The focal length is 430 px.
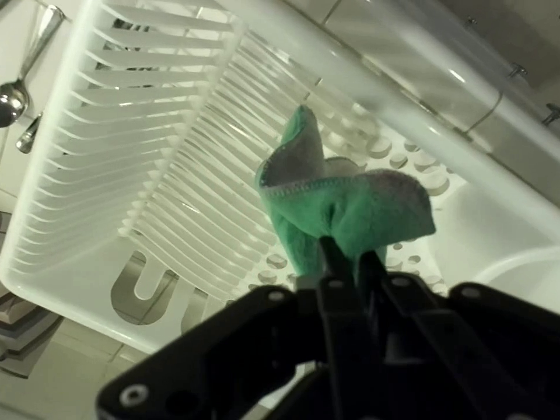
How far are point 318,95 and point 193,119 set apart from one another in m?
0.110

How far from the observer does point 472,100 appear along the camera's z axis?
0.360 metres

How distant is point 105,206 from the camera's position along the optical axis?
39.6 centimetres

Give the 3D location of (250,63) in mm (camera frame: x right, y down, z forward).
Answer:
(-24, -119, 349)

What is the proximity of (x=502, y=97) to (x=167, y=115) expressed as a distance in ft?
0.913

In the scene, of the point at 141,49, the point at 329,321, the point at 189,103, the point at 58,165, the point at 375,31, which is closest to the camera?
the point at 329,321

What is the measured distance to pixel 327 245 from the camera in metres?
0.159

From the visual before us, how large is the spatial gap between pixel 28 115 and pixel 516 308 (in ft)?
1.446

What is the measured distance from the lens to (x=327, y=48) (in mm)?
235

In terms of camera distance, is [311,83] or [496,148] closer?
[311,83]

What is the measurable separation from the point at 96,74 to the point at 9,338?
299 millimetres

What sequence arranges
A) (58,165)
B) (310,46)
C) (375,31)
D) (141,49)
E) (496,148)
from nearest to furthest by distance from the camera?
1. (310,46)
2. (141,49)
3. (58,165)
4. (375,31)
5. (496,148)

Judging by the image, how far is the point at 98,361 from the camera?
26.17 inches

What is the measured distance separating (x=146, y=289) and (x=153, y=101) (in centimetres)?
22.9

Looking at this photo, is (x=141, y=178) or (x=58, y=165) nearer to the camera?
(x=58, y=165)

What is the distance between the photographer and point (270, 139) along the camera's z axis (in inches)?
14.97

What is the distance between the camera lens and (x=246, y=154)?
389 mm

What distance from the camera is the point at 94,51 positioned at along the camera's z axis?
9.78 inches

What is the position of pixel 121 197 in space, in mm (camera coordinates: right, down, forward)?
(-152, -12, 407)

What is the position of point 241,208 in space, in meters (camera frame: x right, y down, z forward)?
(-0.038, -0.001, 0.421)

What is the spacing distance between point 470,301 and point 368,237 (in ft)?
0.178

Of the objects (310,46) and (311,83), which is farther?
(311,83)

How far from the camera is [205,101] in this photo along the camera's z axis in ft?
1.200
